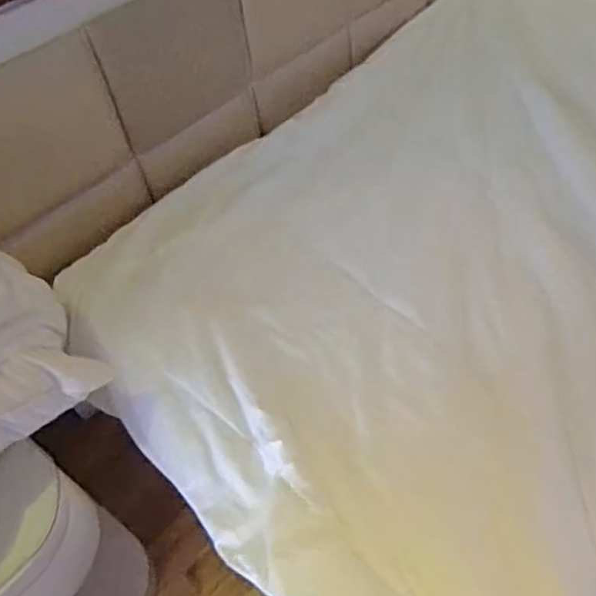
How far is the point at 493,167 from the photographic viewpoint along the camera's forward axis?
1.347 meters

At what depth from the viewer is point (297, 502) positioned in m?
0.874

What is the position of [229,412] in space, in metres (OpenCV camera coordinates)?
(-0.109, 0.181, 1.018)

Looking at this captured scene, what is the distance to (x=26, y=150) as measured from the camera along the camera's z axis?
1078mm

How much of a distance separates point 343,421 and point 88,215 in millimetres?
620

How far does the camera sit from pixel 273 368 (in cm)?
106.7

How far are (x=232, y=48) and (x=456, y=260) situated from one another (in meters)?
0.628

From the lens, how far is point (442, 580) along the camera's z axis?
0.773 metres

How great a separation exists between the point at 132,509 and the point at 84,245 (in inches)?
24.50

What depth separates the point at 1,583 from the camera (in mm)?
893

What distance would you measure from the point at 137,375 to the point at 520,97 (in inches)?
43.17

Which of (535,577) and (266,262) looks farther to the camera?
(266,262)

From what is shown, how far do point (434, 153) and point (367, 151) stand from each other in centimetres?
15.5

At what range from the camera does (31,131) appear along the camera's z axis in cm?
106.8

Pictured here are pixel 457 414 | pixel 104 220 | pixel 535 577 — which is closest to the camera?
pixel 535 577

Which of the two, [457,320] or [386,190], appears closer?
[457,320]

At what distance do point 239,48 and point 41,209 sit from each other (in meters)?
0.510

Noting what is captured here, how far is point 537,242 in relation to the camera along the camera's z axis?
3.811ft

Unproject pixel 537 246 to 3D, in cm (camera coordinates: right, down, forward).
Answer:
(45.8, -10.0, 115.3)

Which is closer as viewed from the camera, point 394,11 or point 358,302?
point 358,302

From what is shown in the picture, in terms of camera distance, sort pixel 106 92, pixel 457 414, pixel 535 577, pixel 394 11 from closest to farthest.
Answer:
1. pixel 535 577
2. pixel 457 414
3. pixel 106 92
4. pixel 394 11

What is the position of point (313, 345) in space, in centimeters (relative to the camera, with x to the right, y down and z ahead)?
(3.0, 8.0, 109.1)

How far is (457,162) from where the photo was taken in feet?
4.498
